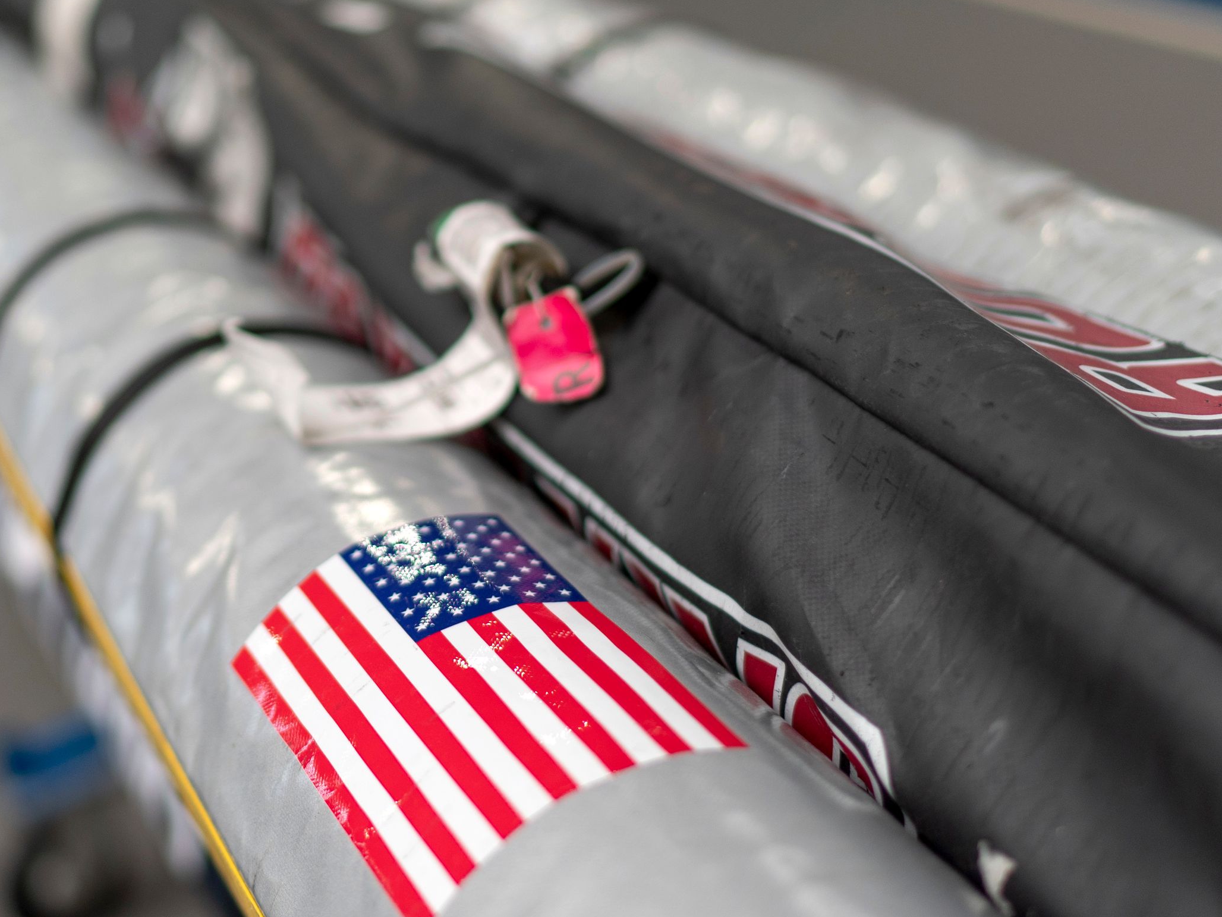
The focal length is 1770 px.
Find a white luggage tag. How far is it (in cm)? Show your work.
Pixel: (437, 385)
Endpoints: (295, 435), (551, 248)
Size in the image = sqrt((551 - 295)^2 + (435 - 248)^2) = 317 px
True size ≈ 11.2 cm
Depth = focal length * true size / size in the image = 1770 * 11.2 / 317 = 62.5 cm
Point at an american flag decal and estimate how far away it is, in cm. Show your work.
Pixel: (457, 697)
Endpoints: (238, 675), (740, 743)
Size in the image = sqrt((740 - 238)^2 + (743 - 675)^2) = 507 px
True size ≈ 15.0 cm
Depth = focal length * true size / size in the image = 1770 * 15.0 / 507 = 52.4 cm
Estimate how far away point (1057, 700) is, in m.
0.467
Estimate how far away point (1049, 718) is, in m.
0.468
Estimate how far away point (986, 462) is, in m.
0.489
